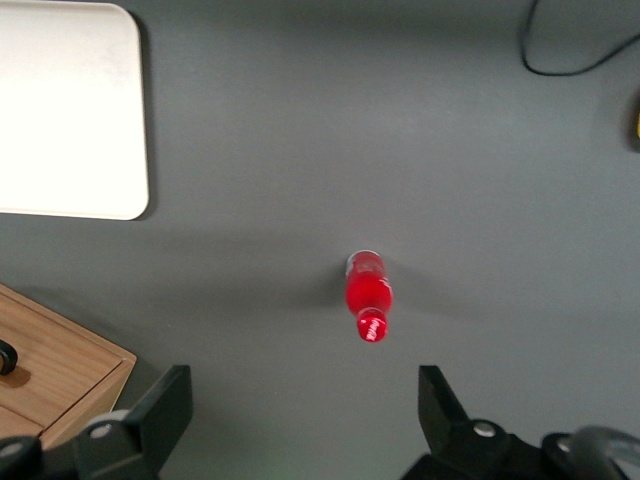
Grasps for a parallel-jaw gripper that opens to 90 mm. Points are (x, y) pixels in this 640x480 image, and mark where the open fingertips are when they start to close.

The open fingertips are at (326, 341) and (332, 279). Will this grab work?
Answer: No

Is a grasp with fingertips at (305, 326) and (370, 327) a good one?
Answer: No

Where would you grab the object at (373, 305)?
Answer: [[337, 312], [403, 312]]

